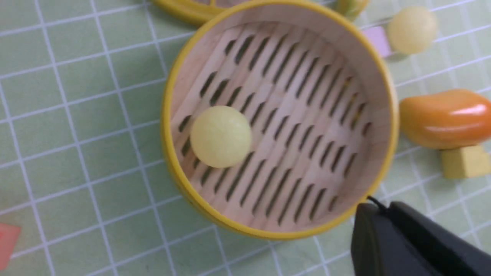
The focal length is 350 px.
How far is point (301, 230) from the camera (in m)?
0.307
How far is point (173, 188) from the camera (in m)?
0.337
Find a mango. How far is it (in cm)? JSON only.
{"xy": [445, 117], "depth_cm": 37.1}
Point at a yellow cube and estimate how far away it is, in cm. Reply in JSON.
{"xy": [466, 161], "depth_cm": 38.9}
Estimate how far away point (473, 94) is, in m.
0.384
